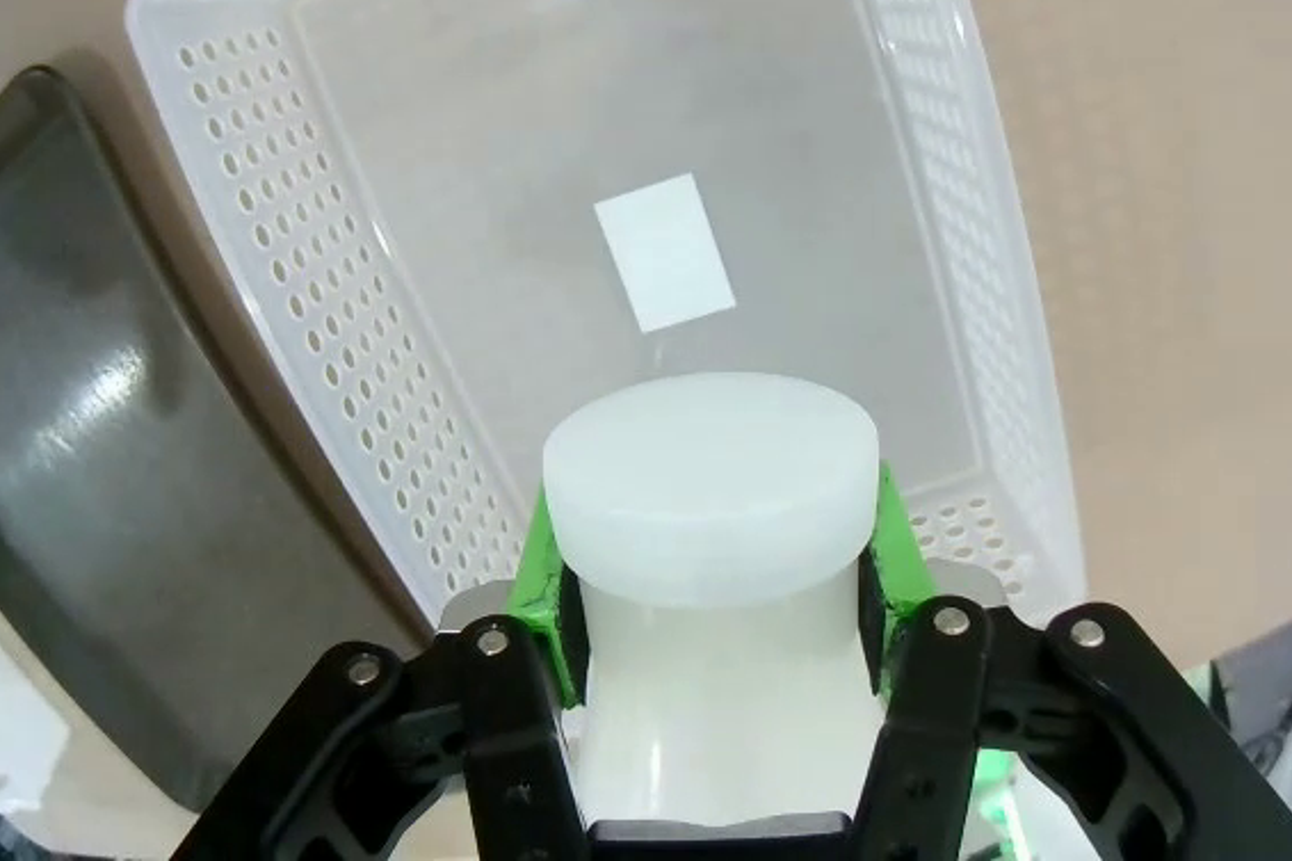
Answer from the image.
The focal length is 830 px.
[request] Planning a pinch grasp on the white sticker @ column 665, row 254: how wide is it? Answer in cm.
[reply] Approx. 3.6 cm.
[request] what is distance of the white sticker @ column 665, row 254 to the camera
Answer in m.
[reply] Approx. 0.282 m.
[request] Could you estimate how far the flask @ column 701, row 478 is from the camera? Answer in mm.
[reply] Approx. 121 mm.
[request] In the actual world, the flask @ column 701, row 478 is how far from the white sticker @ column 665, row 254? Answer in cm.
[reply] Approx. 16.9 cm.
